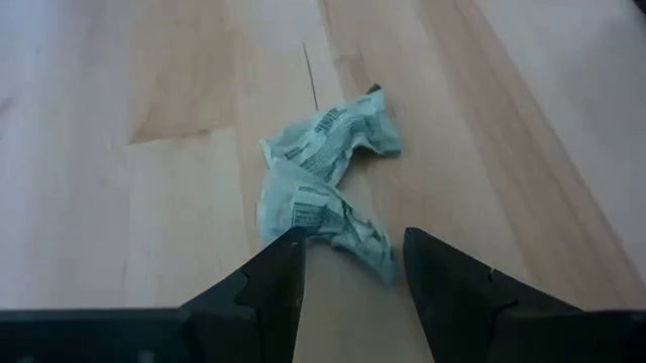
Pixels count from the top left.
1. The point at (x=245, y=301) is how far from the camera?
6.0 centimeters
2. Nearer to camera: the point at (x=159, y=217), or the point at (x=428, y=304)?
The point at (x=428, y=304)
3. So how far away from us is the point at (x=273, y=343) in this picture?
6.7 centimeters
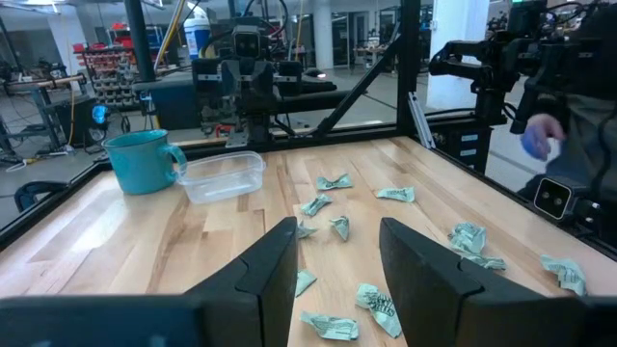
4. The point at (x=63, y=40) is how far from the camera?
344.9 centimeters
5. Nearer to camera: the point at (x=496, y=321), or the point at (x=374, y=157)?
The point at (x=496, y=321)
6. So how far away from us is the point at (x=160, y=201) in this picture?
50.4 centimeters
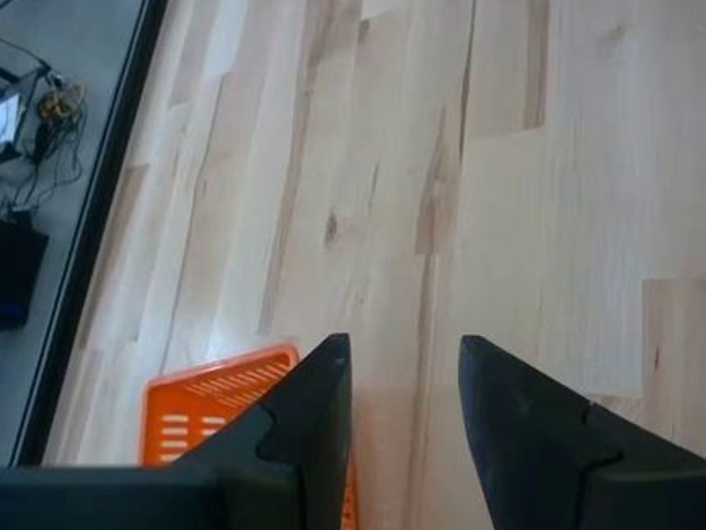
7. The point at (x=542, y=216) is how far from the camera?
24.9 centimeters
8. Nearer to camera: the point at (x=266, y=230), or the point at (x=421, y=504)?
The point at (x=421, y=504)
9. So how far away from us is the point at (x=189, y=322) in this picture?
37.9 centimeters
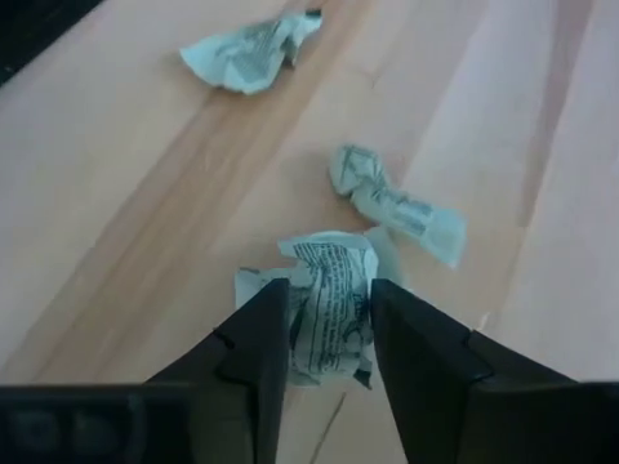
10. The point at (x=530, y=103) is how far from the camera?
17.4 centimeters
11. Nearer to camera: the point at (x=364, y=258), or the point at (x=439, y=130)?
The point at (x=364, y=258)
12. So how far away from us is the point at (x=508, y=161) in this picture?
15.9 centimeters
